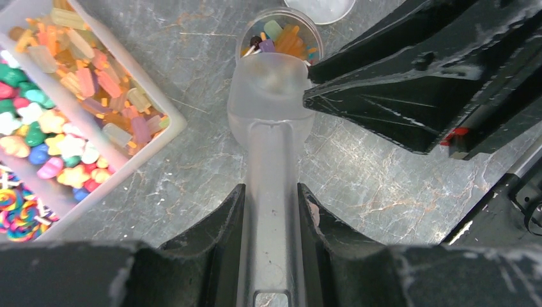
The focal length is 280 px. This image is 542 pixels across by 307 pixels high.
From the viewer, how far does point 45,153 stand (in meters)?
0.273

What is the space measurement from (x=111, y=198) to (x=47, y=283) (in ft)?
1.071

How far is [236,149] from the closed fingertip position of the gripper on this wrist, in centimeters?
17.4

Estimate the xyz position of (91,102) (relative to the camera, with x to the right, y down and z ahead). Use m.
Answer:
(-0.189, -0.054, 0.281)

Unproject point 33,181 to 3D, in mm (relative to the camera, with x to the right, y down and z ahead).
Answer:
(-231, 26, 262)

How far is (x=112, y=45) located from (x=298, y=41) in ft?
0.589

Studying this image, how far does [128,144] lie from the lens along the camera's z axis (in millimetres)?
283

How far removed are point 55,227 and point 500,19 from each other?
0.351 metres

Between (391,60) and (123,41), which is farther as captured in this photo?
(123,41)

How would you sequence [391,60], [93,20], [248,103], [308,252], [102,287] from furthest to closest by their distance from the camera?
[93,20] → [248,103] → [391,60] → [308,252] → [102,287]

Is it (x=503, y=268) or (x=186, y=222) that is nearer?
(x=503, y=268)

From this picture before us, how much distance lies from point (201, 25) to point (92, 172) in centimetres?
19.5

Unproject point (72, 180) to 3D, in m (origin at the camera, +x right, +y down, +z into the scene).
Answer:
(-0.205, 0.026, 0.278)

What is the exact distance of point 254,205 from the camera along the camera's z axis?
12.2 cm

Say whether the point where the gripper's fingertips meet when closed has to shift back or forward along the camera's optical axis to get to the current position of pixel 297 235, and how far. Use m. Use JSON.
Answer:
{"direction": "back", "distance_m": 0.032}

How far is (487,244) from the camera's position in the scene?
339 millimetres

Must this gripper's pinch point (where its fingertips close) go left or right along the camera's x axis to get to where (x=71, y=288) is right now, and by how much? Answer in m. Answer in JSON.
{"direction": "left", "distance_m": 0.021}

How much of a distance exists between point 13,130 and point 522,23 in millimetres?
377

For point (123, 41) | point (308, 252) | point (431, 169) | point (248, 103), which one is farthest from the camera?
point (431, 169)

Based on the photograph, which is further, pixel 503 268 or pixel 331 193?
pixel 331 193

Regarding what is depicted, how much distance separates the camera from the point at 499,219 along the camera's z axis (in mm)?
338

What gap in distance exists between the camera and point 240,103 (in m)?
0.168

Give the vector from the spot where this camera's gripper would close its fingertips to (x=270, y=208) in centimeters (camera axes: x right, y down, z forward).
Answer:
(0.0, 0.5, -2.9)

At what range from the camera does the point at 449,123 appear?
0.133m

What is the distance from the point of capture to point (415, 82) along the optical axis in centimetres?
13.4

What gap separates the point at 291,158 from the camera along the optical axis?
140 millimetres

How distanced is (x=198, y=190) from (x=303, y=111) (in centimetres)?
19.7
